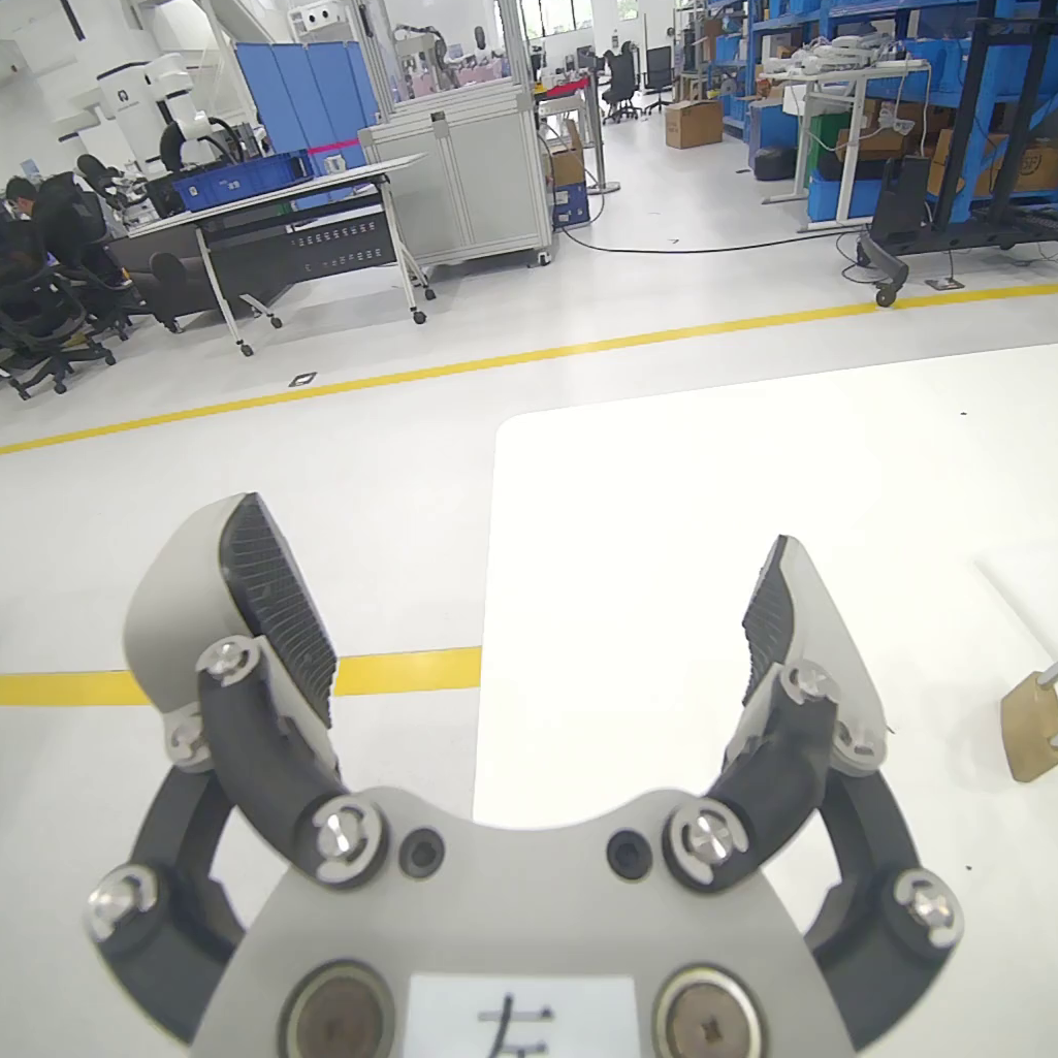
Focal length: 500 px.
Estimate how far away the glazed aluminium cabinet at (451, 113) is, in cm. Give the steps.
True span ≈ 81.8 cm
Edges: (376, 122), (534, 104)
Span in pixels = √((534 − 376)² + (122 − 104)²) = 159 px
Depth = focal length × true span ÷ span in pixels = 500 × 81.8 ÷ 159 = 257.2 cm
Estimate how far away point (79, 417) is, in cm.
242.3
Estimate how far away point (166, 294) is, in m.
2.83
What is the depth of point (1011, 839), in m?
0.21
